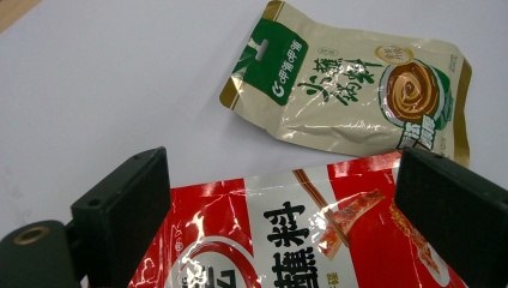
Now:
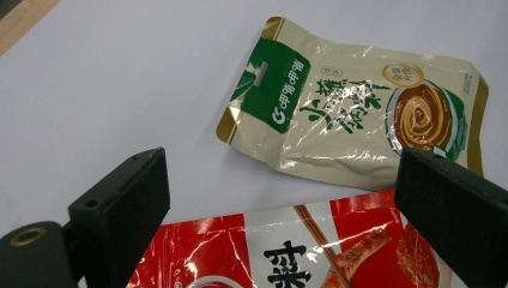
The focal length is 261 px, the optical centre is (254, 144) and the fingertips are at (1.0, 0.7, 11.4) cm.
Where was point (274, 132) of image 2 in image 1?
[274, 103]
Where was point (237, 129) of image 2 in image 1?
[239, 97]
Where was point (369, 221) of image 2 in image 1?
[365, 183]
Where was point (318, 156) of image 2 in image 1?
[315, 125]
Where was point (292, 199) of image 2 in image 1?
[292, 164]
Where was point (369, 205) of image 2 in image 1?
[364, 168]
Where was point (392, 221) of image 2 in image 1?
[385, 182]
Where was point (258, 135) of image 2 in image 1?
[259, 104]
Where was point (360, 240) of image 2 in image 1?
[355, 199]
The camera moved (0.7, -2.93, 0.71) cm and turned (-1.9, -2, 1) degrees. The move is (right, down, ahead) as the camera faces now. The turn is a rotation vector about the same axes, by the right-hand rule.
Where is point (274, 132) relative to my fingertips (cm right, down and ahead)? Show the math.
Match in image 1: (274, 103)
Lens distortion: small
Corrected for the turn = (274, 103) rotated by (1.9, 2, -1) degrees = (283, 94)
Disparity in y = 94 − 132 = -38 px
Pixels from centre = 94 − 144 = -50 px
Depth = (focal length × move down − pixels from centre × move ahead) ÷ disparity = (261 × (-2.93) − (-50) × 0.71) ÷ (-38) = (-764.73 − (-35.5)) ÷ (-38) = -729.23 ÷ (-38) = 19.2 cm
Right of the camera = (x − centre x) × depth ÷ focal length = (274 − 254) × 19.2 ÷ 261 = 1.5 cm
Down from the camera = (y − centre y) × depth ÷ focal length = (132 − 144) × 19.2 ÷ 261 = -0.9 cm
From the fingertips = (right, down, depth) − fingertips = (1.5, -0.9, 19.2) − (1.0, 0.7, 11.4) = (0.5, -1.6, 7.8) cm
Would closing now pinch that exact spot? no
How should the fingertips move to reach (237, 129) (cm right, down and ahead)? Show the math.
Match in image 1: (239, 97)
Lens distortion: small
Corrected for the turn = (239, 97) rotated by (1.9, 2, -1) degrees = (247, 88)
Disparity in y = 88 − 129 = -41 px
Pixels from centre = 88 − 144 = -56 px
Depth = (focal length × move down − pixels from centre × move ahead) ÷ disparity = (261 × (-2.93) − (-56) × 0.71) ÷ (-41) = (-764.73 − (-39.76)) ÷ (-41) = -724.97 ÷ (-41) = 17.7 cm
Right of the camera = (x − centre x) × depth ÷ focal length = (237 − 254) × 17.7 ÷ 261 = -1.2 cm
Down from the camera = (y − centre y) × depth ÷ focal length = (129 − 144) × 17.7 ÷ 261 = -1.0 cm
From the fingertips = (right, down, depth) − fingertips = (-1.2, -1.0, 17.7) − (1.0, 0.7, 11.4) = (-2.2, -1.7, 6.3) cm
Would closing now pinch that exact spot? no
